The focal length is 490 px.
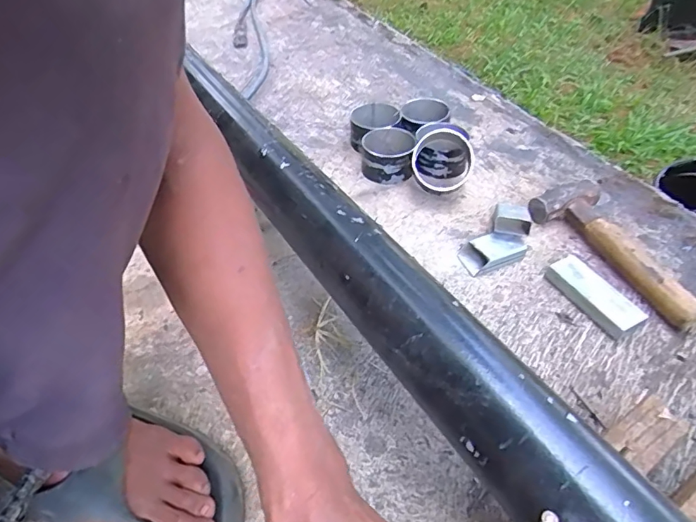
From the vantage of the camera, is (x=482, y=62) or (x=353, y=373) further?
(x=482, y=62)

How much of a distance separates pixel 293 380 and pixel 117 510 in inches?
6.83

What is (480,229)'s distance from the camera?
584 millimetres

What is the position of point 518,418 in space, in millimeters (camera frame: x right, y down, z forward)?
(100, 93, 287)

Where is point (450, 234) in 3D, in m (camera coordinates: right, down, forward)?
(0.123, -0.032, 0.585)

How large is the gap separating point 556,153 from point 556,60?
1.270 m

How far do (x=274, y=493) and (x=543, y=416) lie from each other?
0.161 m

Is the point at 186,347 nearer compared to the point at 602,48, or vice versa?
the point at 186,347

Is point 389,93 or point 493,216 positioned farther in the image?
point 389,93

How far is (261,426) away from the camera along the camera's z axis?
24.6 centimetres

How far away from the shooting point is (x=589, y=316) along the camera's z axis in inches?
19.20

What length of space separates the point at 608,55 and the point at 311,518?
2058 mm

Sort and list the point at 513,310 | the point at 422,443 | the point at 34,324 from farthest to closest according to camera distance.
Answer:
the point at 513,310, the point at 422,443, the point at 34,324

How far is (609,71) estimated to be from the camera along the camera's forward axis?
1.828 metres

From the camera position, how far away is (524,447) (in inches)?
10.83

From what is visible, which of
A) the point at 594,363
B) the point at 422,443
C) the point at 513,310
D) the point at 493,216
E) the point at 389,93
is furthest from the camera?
the point at 389,93

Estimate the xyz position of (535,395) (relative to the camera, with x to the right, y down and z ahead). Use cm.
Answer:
(11.5, 8.3, 29.9)

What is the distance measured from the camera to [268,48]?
0.968 m

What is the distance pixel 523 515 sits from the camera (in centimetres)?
27.5

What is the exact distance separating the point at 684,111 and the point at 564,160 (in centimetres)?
116.3

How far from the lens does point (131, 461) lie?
0.359 metres

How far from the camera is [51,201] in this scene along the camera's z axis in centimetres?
13.2

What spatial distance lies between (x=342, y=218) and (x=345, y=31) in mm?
741
